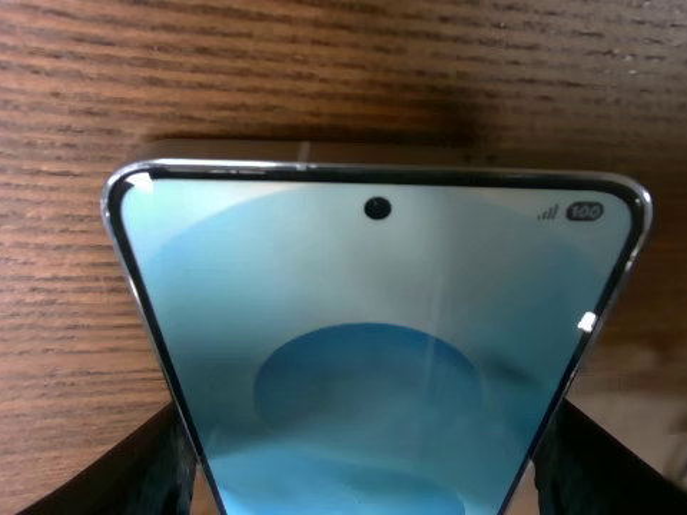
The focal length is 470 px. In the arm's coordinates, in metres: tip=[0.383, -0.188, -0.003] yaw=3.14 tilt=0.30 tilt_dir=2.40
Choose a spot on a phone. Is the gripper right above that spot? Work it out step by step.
Phone: at (375, 283)
Going straight down, the gripper lands at: (361, 423)
Offset right in the picture ≈ 0.000 m
Offset up in the picture ≈ 0.043 m
Picture right, in the arm's axes = (cos(yaw), sin(yaw)) = (cos(3.14), sin(3.14)) = (-1.000, 0.002)
Picture up, in the arm's axes = (-sin(yaw), cos(yaw)) = (-0.002, -1.000)
Move = offset right × picture right + offset up × picture up = 0.000 × (-1.000, 0.002) + 0.043 × (-0.002, -1.000) = (0.000, -0.043) m
Goal = tip + move = (0.383, -0.188) + (0.000, -0.043) = (0.383, -0.231) m
Distance to move = √(0.000² + (-0.043)²) = 0.043 m
Lined up (within 0.02 m)? 0.043 ≥ 0.02, so no
